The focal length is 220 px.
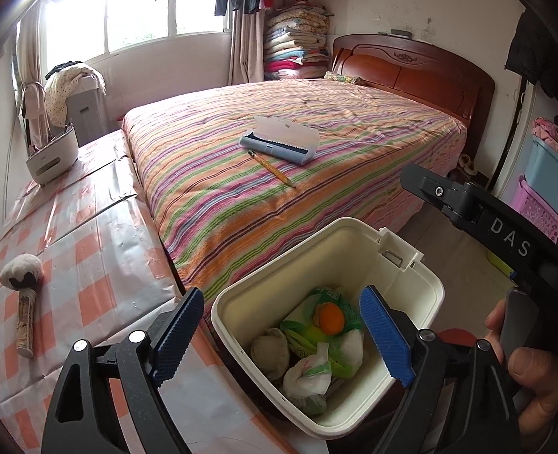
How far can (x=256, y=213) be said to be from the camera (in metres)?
0.303

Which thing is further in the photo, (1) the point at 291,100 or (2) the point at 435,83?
(2) the point at 435,83

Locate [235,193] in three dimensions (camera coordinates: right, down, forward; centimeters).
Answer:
(-6.5, -5.1, 32.8)

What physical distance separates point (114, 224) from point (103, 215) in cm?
5.0

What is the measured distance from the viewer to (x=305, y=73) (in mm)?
2016

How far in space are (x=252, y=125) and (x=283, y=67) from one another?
2159 mm

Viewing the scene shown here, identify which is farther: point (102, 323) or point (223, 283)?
point (223, 283)

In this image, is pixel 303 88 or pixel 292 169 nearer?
pixel 292 169

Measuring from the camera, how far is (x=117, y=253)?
24.2 cm

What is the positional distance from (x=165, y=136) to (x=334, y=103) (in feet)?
2.362

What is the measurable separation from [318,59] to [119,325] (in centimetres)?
274.6

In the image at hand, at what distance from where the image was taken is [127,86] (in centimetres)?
164.1

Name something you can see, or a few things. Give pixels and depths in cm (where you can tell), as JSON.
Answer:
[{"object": "striped bed", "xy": [317, 174], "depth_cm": 37.3}, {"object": "checkered table", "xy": [80, 247]}, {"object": "orange ball", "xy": [332, 319], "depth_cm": 28.4}, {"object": "white caddy", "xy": [52, 156]}, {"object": "open blue pencil case", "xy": [280, 140], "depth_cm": 42.1}, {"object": "white trash bin", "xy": [419, 284], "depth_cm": 23.1}]

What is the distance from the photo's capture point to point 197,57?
1947mm

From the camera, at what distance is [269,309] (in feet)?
0.868

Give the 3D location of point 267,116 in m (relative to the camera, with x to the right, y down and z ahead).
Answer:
(-0.036, -0.334, 0.622)

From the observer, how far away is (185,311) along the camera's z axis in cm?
9.2

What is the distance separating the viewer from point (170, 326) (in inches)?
3.17
